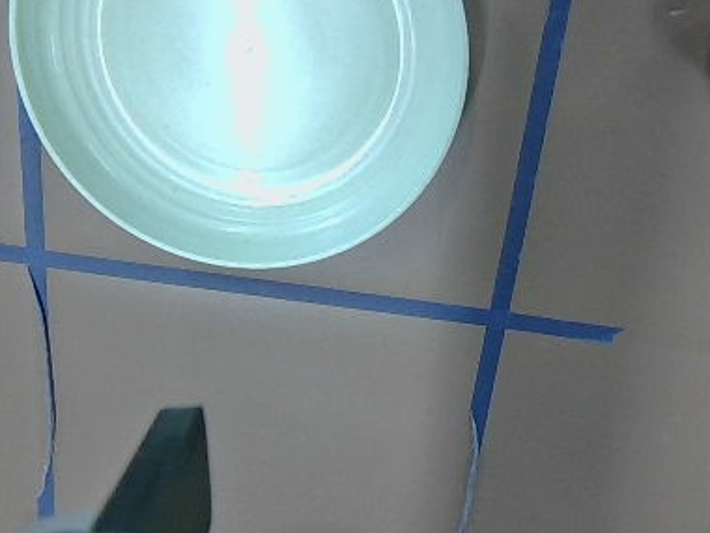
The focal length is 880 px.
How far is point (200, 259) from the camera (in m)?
0.406
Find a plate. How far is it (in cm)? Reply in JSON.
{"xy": [238, 38], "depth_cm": 38.5}
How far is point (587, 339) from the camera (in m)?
0.446
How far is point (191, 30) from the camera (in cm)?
38.5
